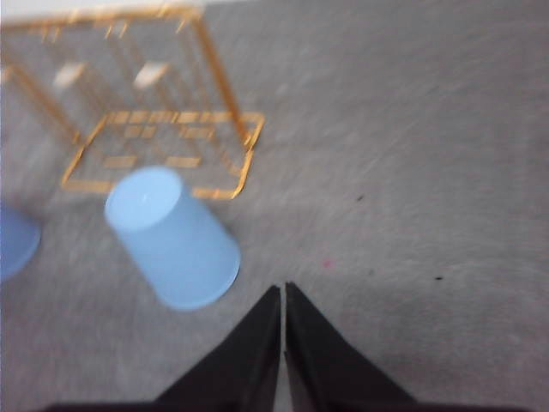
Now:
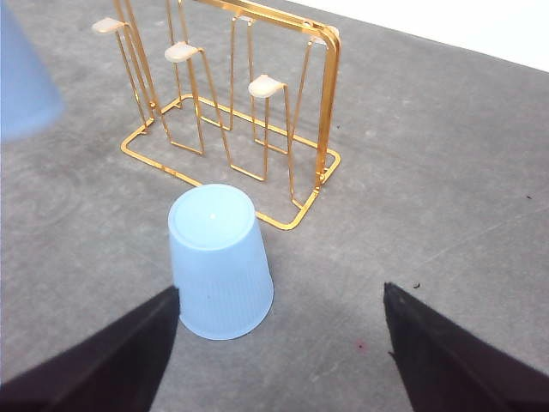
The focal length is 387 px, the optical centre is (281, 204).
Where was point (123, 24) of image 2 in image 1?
[13, 68]
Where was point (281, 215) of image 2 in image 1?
[225, 187]
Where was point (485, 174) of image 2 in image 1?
[392, 84]
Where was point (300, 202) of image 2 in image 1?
[239, 169]
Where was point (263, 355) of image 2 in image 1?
[246, 303]
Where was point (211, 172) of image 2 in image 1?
hidden
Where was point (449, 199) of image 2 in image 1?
[367, 117]
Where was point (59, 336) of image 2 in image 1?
[62, 358]
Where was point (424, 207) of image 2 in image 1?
[347, 131]
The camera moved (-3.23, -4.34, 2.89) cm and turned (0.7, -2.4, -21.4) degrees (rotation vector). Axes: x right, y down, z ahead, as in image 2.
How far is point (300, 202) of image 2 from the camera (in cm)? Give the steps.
In image 1: (239, 169)
Lens distortion: small
Without the rotation = (239, 169) rotated by (-0.7, 2.4, 21.4) degrees = (270, 164)
Disparity in y = 164 - 202 = -38 px
Pixels from centre = 164 - 204 = -40 px
Depth = (focal length * move down - pixels from centre * move ahead) / disparity = (387 * (-4.34) - (-40) * 2.89) / (-38) = (-1679.58 - (-115.6)) / (-38) = -1563.98 / (-38) = 41.2 cm
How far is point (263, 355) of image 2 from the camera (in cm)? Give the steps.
In image 1: (246, 303)
Lens distortion: small
Without the rotation = (246, 303) rotated by (-0.7, 2.4, 21.4) degrees = (227, 291)
Disparity in y = 291 - 355 = -64 px
Pixels from centre = 291 - 204 = 87 px
Depth = (focal length * move down - pixels from centre * move ahead) / disparity = (387 * (-4.34) - 87 * 2.89) / (-64) = (-1679.58 - 251.43) / (-64) = -1931.01 / (-64) = 30.2 cm
